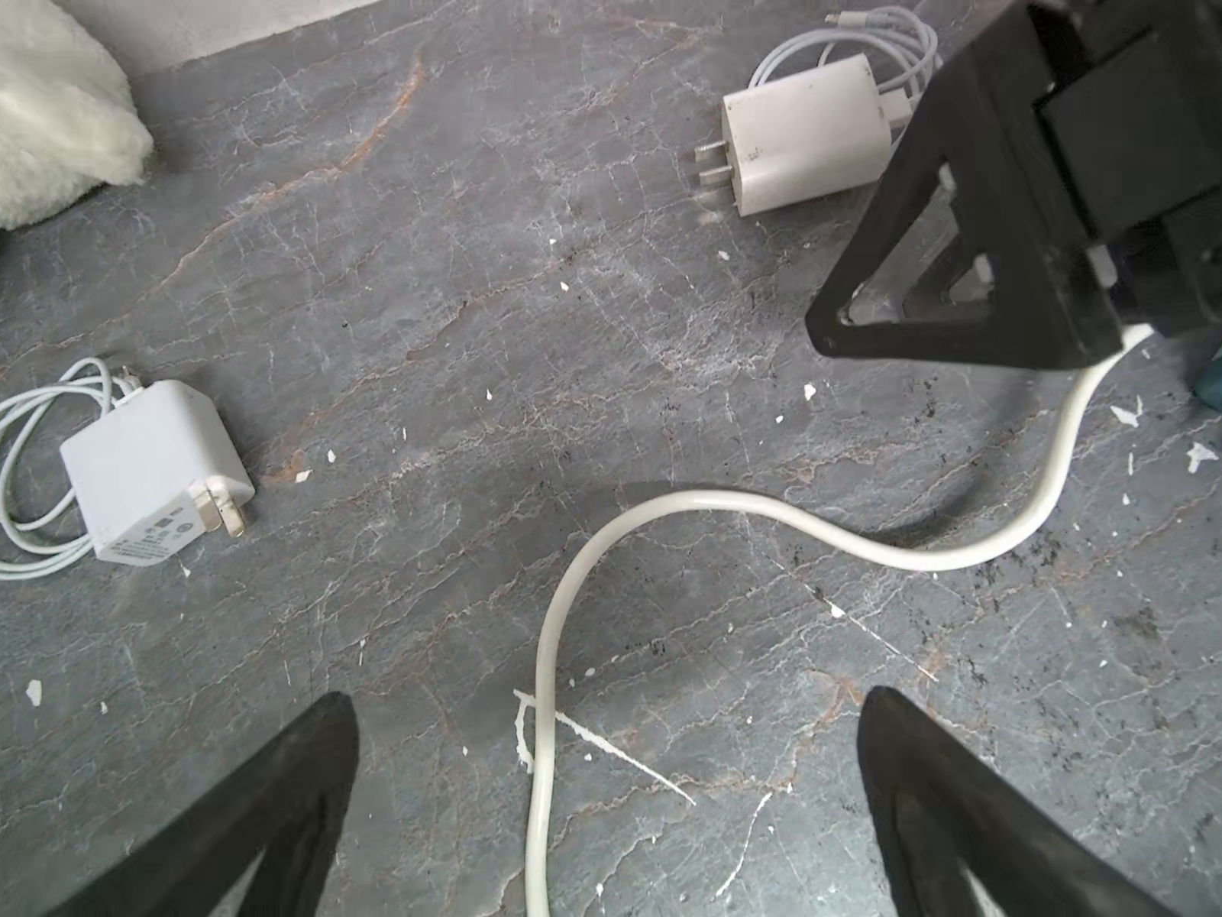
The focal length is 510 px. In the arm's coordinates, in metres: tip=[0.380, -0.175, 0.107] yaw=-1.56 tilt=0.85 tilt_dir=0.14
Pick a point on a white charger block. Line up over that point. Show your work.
White charger block: pixel (153, 463)
Going straight down, the gripper lands at: (640, 691)
Gap right in the image ≈ -0.185 m
Gap up in the image ≈ 0.076 m
Image right, in the arm's axes = (cos(yaw), sin(yaw)) = (cos(-1.56), sin(-1.56)) = (0.011, -1.000)
Image up, in the arm's axes = (-sin(yaw), cos(yaw)) = (1.000, 0.011)
Move = gap right × image right + gap up × image up = -0.185 × (0.011, -1.000) + 0.076 × (1.000, 0.011) = (0.074, 0.186) m
Goal = tip + move = (0.380, -0.175) + (0.074, 0.186) = (0.454, 0.011) m
Length of the move = √(0.074² + 0.186²) = 0.200 m
Lined up before the move (within 0.02 m)? 0.200 ≥ 0.02, so no
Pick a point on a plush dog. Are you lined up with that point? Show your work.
Plush dog: pixel (5, 109)
Going straight down, the gripper lands at: (640, 691)
Gap right in the image ≈ -0.243 m
Gap up in the image ≈ 0.199 m
Image right, in the arm's axes = (cos(yaw), sin(yaw)) = (cos(-1.56), sin(-1.56)) = (0.011, -1.000)
Image up, in the arm's axes = (-sin(yaw), cos(yaw)) = (1.000, 0.011)
Move = gap right × image right + gap up × image up = -0.243 × (0.011, -1.000) + 0.199 × (1.000, 0.011) = (0.196, 0.245) m
Goal = tip + move = (0.380, -0.175) + (0.196, 0.245) = (0.576, 0.070) m
Length of the move = √(0.196² + 0.245²) = 0.314 m
Lined up (within 0.02 m)? 0.314 ≥ 0.02, so no
